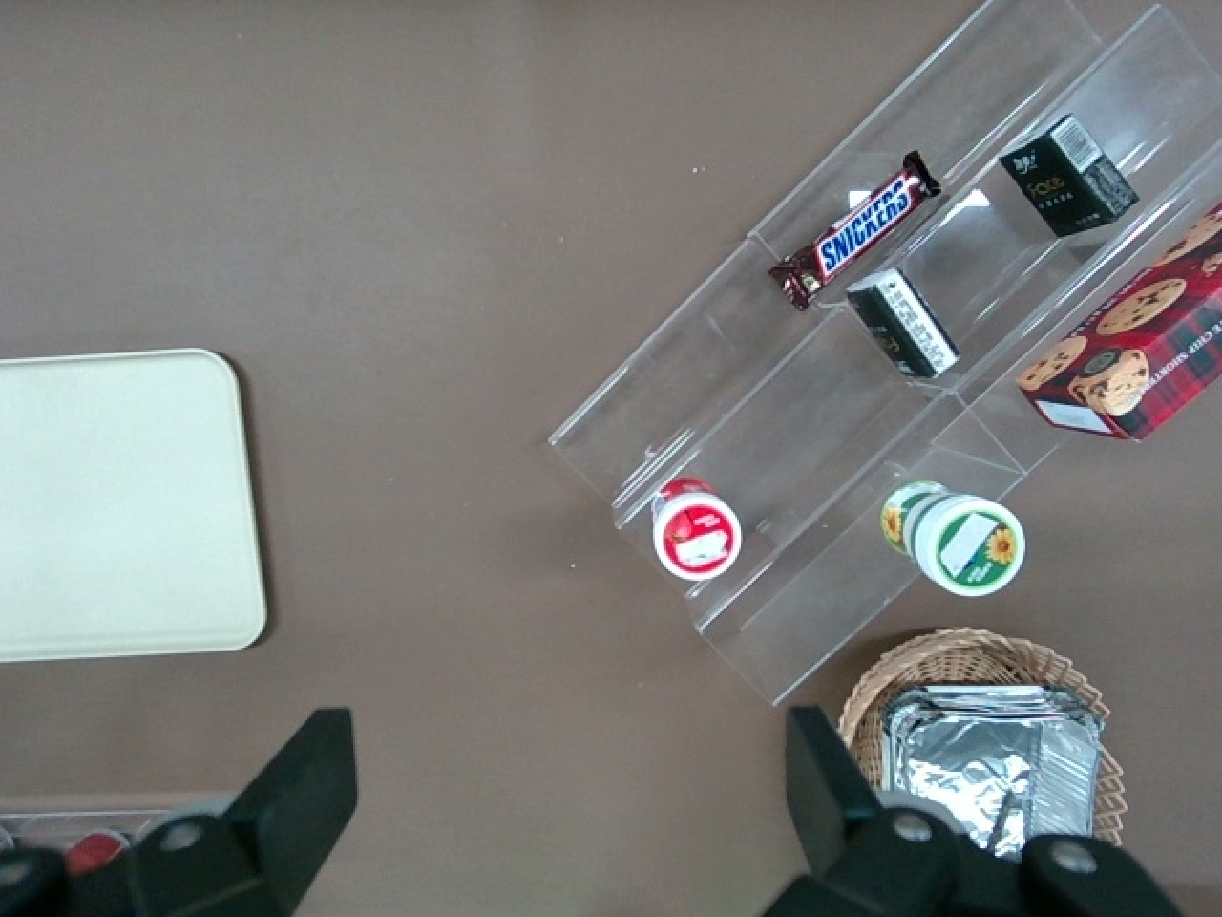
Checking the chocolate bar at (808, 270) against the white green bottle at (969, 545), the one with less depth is the white green bottle.
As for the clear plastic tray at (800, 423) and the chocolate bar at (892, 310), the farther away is the clear plastic tray.
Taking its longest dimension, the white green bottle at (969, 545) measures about 7.8cm.
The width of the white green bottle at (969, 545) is 4.8cm.
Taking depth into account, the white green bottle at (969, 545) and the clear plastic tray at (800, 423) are 24.3cm apart.
